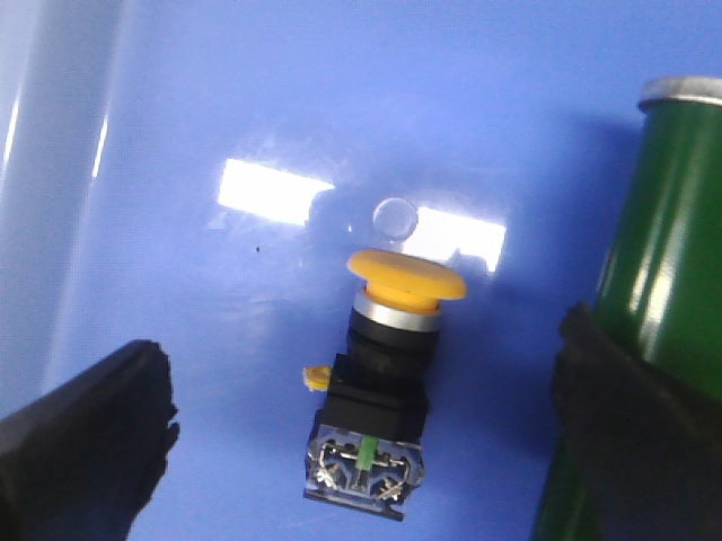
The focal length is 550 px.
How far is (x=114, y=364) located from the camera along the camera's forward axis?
8.6cm

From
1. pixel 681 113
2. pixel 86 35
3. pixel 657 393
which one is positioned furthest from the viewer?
pixel 86 35

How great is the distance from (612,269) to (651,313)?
1.5 cm

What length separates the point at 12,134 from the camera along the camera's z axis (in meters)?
0.17

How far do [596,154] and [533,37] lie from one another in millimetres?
45

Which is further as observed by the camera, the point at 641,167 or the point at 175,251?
the point at 175,251

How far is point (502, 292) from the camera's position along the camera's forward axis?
19.5 centimetres

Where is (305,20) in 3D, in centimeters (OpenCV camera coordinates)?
(-1.9, -7.7, 19.1)

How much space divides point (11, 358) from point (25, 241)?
4.0cm

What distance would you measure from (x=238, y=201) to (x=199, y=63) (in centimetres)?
4.9

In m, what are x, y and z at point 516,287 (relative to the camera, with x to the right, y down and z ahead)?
(0.054, 0.015, 0.195)

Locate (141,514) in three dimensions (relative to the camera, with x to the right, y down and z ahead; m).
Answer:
(-0.079, 0.097, 0.201)

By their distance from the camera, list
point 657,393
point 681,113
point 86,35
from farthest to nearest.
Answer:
point 86,35 → point 681,113 → point 657,393

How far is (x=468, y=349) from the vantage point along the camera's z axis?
0.646 ft

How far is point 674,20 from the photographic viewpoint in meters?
0.19

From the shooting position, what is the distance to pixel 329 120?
193 millimetres

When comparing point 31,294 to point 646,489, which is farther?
point 31,294

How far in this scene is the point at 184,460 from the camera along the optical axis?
201 mm

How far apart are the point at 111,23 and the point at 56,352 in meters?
0.12

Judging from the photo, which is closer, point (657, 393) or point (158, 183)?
point (657, 393)

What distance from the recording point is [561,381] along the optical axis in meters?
0.11

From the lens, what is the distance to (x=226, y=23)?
191mm

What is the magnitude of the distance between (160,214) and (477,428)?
136 millimetres
